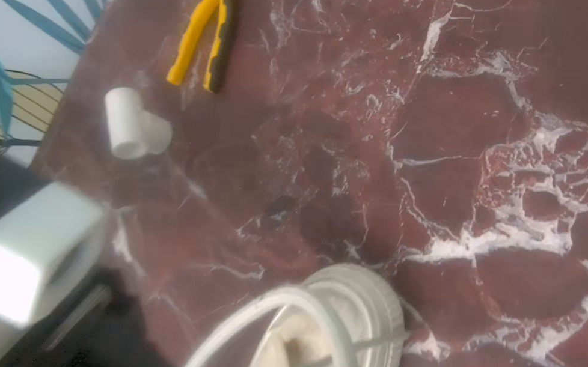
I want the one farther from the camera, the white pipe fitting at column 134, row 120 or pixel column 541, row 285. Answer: white pipe fitting at column 134, row 120
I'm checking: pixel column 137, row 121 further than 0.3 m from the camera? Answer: yes
